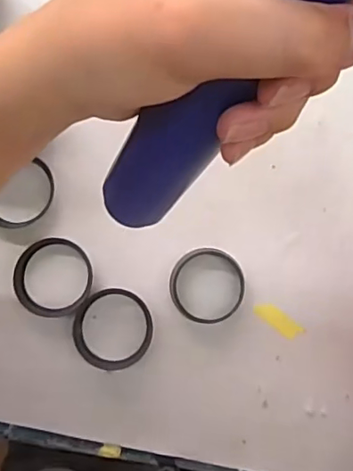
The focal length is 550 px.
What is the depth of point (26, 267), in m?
0.314
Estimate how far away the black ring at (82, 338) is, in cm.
31.5
